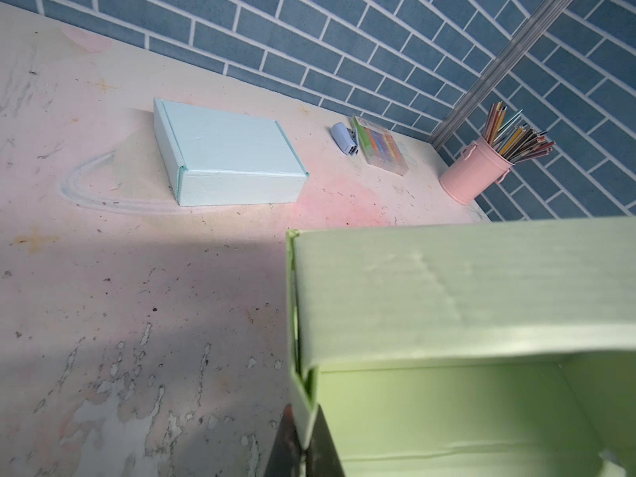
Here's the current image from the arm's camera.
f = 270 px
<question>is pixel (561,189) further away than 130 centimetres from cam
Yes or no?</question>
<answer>No.</answer>
